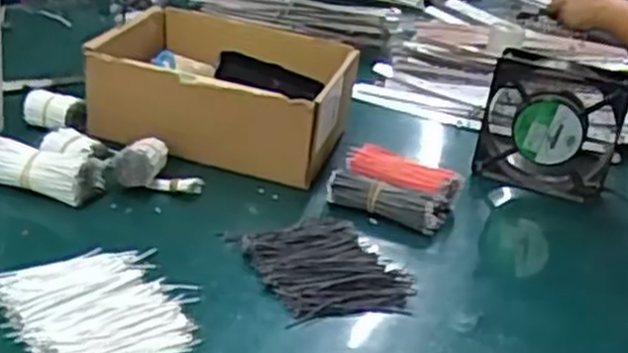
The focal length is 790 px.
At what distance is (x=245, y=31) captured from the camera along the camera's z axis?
83.3cm

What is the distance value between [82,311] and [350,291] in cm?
17.9

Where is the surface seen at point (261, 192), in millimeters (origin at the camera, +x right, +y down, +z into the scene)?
(-45, 14, 676)

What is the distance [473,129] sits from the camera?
0.862 metres

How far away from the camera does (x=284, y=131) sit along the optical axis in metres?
0.692

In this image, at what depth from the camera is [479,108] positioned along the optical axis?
0.870 metres

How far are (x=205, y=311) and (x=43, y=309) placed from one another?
0.331 ft

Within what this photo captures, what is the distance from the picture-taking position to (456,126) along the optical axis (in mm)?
870

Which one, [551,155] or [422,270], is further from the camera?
[551,155]

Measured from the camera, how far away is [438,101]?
0.905 meters

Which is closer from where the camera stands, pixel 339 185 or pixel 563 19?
pixel 339 185

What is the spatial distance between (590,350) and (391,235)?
180 mm

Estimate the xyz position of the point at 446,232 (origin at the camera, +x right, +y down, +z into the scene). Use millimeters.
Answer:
(109, 46, 650)

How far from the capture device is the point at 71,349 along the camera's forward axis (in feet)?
1.503

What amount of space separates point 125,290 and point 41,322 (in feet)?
0.188

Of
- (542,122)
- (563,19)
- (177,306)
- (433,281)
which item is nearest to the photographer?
(177,306)

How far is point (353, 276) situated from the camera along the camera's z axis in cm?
56.1

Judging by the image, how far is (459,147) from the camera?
861mm

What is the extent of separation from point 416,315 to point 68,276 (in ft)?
0.773

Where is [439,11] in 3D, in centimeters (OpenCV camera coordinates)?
(20.7, -27.2, 130.2)

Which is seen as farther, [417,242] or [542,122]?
[542,122]

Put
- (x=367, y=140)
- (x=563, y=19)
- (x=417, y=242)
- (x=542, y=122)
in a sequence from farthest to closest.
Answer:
(x=563, y=19) → (x=367, y=140) → (x=542, y=122) → (x=417, y=242)

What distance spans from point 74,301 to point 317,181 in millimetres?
257
